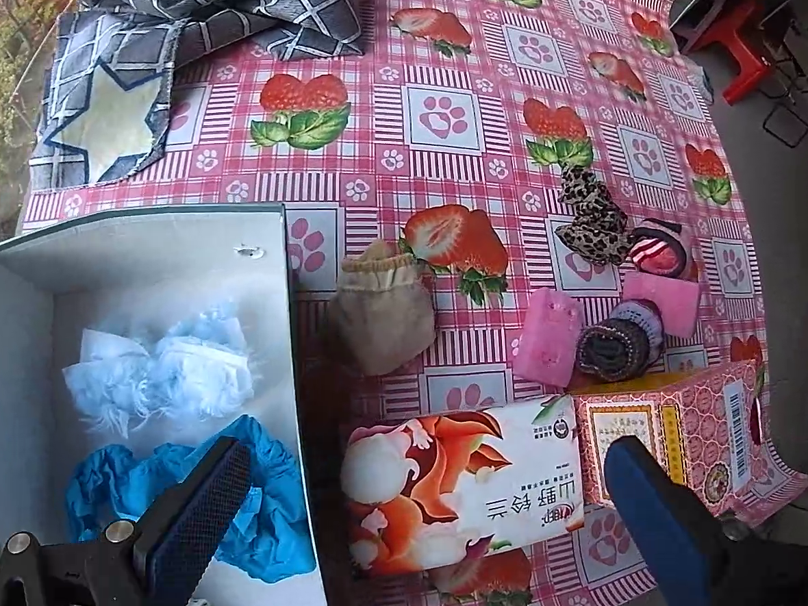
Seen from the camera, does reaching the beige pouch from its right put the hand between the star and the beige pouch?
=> no
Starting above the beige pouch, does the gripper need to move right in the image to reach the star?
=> no
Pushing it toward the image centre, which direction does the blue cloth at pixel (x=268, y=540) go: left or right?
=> right
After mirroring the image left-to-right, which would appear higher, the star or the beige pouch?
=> the star
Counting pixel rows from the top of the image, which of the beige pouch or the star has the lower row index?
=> the star
